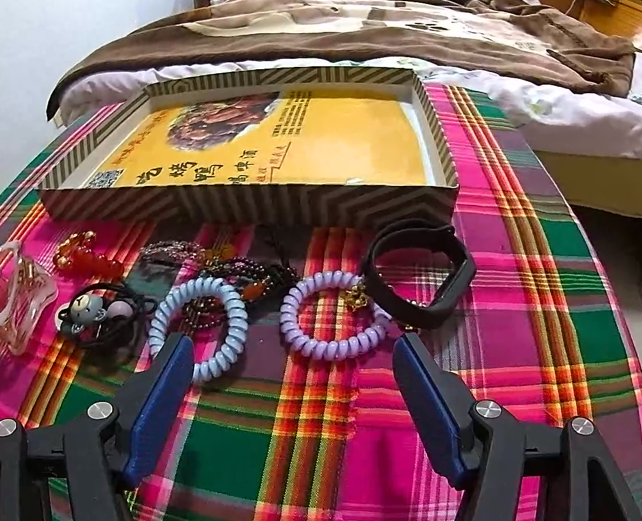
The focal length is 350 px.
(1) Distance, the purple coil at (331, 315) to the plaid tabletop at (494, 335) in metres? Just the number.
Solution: 0.086
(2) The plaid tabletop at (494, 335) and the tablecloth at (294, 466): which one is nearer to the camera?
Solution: tablecloth
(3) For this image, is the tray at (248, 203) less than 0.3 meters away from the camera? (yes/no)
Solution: yes
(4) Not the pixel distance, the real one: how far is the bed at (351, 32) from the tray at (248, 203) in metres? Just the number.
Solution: 0.809
